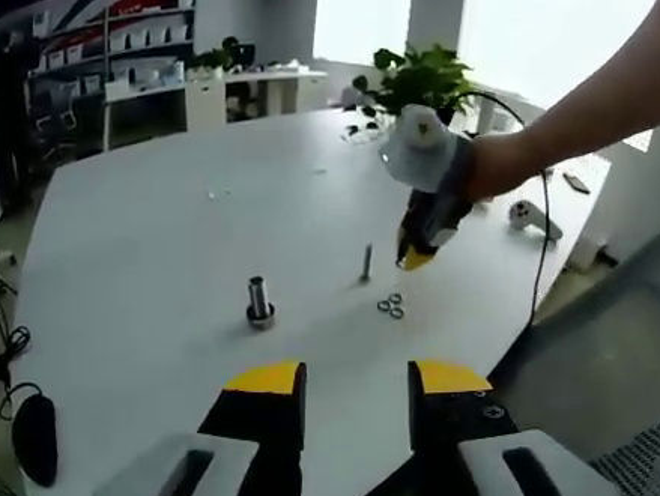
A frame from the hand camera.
Depth of the thick bolt at column 259, row 296 from the viewer?
A. 13 inches
B. 7 inches
C. 43 inches
D. 24 inches

A. 13 inches

I'm wondering how far the point at column 507, row 281 is from the potted plant at column 417, row 80.
A. 15 inches
B. 29 inches

B. 29 inches

Find out if the washers at column 391, row 302 is farther than 9 inches from the camera
A. Yes
B. No

A. Yes

